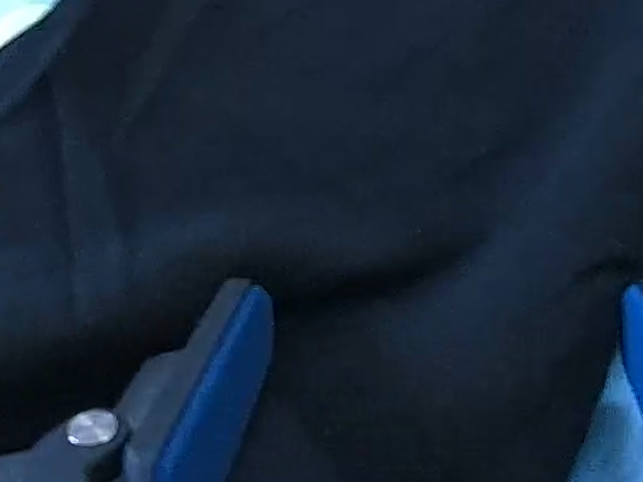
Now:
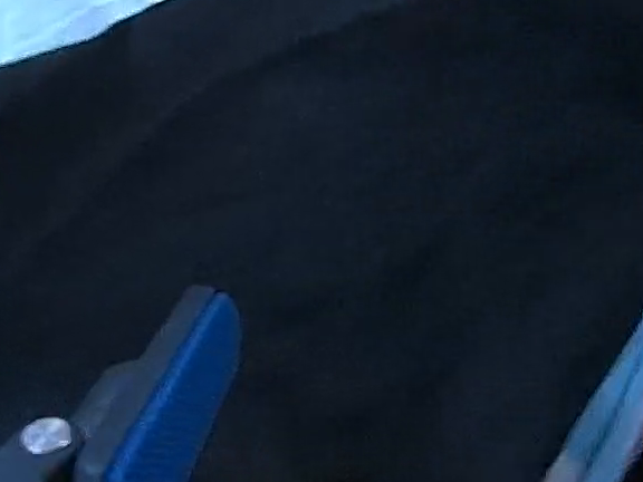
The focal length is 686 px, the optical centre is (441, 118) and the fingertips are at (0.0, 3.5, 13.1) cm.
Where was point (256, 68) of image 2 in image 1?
out of view
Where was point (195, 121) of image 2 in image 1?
out of view
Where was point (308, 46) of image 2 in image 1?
out of view
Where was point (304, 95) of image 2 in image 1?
out of view
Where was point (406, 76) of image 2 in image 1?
out of view
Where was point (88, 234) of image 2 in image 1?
[181, 80]
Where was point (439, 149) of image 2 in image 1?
out of view
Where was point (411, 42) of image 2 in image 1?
out of view
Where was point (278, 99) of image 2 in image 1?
out of view
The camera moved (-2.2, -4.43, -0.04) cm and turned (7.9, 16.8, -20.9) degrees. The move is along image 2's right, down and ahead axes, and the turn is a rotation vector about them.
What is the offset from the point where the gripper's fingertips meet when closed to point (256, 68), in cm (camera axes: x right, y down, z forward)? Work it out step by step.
Same point in image 1: out of view, so can't triangulate
Depth ≈ 18.0 cm
Right of the camera ≈ -5.0 cm
Down from the camera ≈ -1.4 cm
From the fingertips = (right, down, depth) - fingertips = (-5.0, -1.4, 18.0) - (0.0, 3.5, 13.1) = (-5.0, -4.9, 4.9) cm
If I closed now, would that point be between the fingertips? no
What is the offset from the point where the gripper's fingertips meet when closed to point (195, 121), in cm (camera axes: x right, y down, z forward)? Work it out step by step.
Same point in image 1: out of view, so can't triangulate
Depth ≈ 16.5 cm
Right of the camera ≈ -6.2 cm
Down from the camera ≈ 0.1 cm
From the fingertips = (right, down, depth) - fingertips = (-6.2, 0.1, 16.5) - (0.0, 3.5, 13.1) = (-6.2, -3.4, 3.4) cm
If I closed now, would that point be between the fingertips? no
